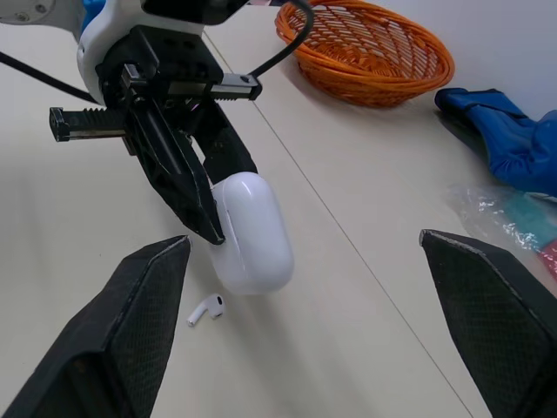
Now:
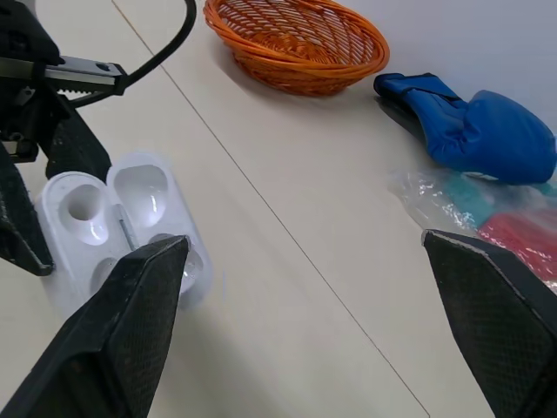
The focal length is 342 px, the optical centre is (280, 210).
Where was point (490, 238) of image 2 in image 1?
[553, 260]
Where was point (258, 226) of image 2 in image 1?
[319, 229]
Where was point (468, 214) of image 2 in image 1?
[531, 235]
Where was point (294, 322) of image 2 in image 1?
[350, 323]
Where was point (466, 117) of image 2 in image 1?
[534, 137]
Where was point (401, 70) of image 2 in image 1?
[465, 85]
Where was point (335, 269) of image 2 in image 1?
[391, 277]
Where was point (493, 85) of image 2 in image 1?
out of view
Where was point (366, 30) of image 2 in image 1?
[431, 44]
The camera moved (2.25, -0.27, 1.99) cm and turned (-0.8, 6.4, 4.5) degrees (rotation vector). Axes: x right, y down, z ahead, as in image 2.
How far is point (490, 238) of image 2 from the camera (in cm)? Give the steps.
In image 1: (553, 260)
Lens distortion: small
Without the rotation = (553, 260) rotated by (0.8, -6.4, -4.5) degrees = (498, 233)
Parallax in x = 498 - 490 = 8 px, too small to triangulate
Depth by eye ~ 34.8 cm
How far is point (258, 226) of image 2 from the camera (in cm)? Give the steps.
In image 1: (319, 229)
Lens distortion: small
Without the rotation = (319, 229) rotated by (0.8, -6.4, -4.5) degrees = (282, 223)
Parallax in x = 282 - 258 = 24 px
Pixels from centre = 282 - 280 = 2 px
Depth = (focal length * move right - pixels from centre * move ahead) / parallax = (342 * 2.25 - 2 * 1.99) / 24 = (769.5 - 3.98) / 24 = 765.52 / 24 = 31.9 cm
